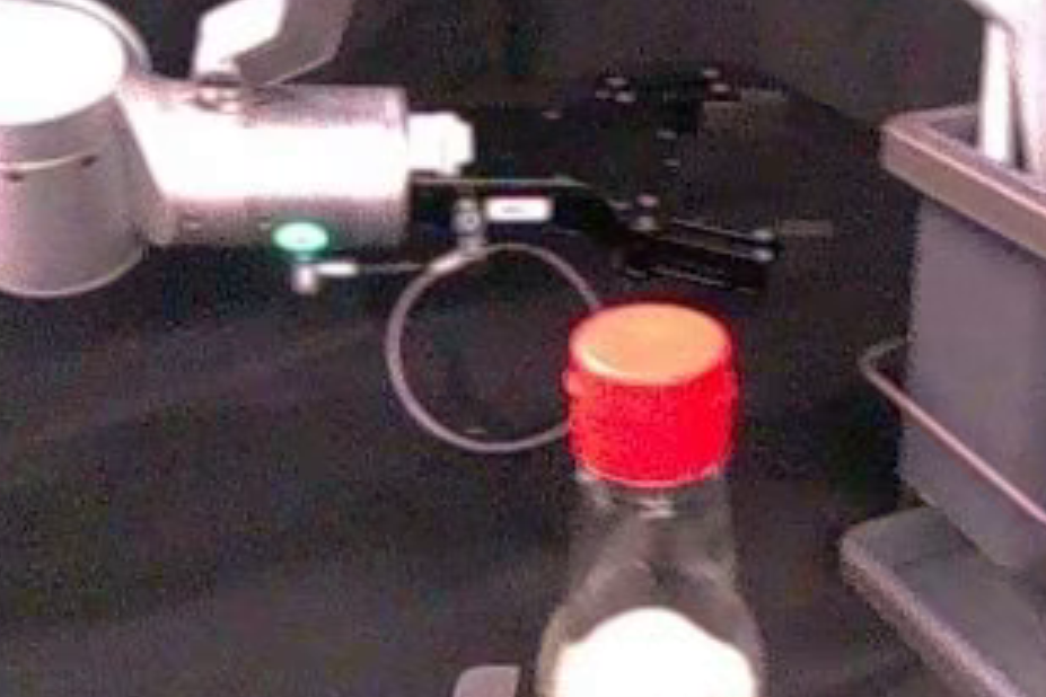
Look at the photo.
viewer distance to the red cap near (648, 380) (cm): 23.5
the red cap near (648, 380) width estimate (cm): 2.9
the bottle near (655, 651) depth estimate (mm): 246
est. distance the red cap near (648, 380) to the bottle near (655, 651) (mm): 53
